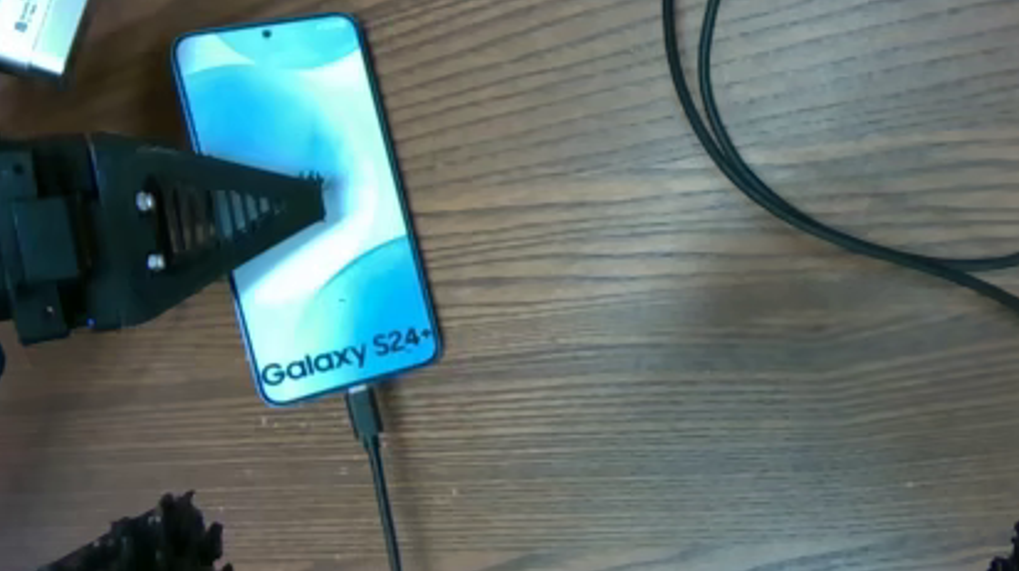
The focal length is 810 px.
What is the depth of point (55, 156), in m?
0.26
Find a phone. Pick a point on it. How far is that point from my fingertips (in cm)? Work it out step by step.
Where the fingertips would meet: pixel (621, 551), depth ~ 9.5 cm
Phone: pixel (275, 82), depth ~ 34.7 cm
Forward = object depth - fingertip depth = 34.7 - 9.5 = 25.2 cm
Right of the fingertips ~ -15.1 cm
Down from the fingertips ~ -11.0 cm
Total distance = sqrt(forward**2 + right**2 + down**2) = sqrt(25.2**2 + (-15.1)**2 + (-11.0)**2) = 31.4 cm
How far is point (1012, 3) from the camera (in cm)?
30.5
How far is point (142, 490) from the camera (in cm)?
39.1
